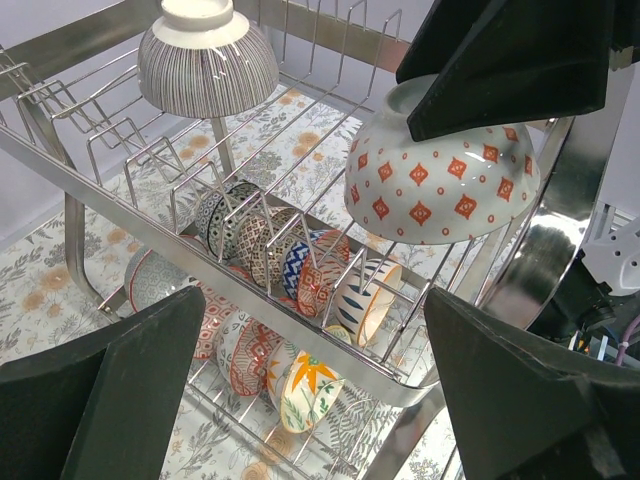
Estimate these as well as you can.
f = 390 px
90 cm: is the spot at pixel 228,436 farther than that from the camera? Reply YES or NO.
NO

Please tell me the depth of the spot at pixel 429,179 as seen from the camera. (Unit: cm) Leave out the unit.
19.1

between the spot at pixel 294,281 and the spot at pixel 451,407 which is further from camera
spot at pixel 294,281

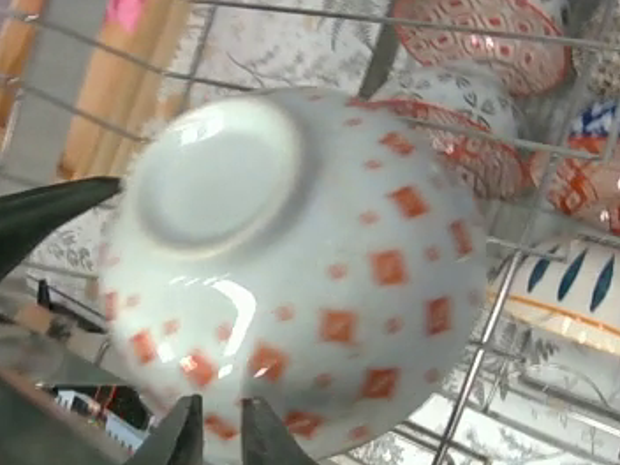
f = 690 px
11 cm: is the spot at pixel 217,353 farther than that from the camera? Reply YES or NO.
YES

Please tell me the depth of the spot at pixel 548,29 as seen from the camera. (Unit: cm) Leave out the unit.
43.8

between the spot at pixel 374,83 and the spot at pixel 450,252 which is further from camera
spot at pixel 374,83

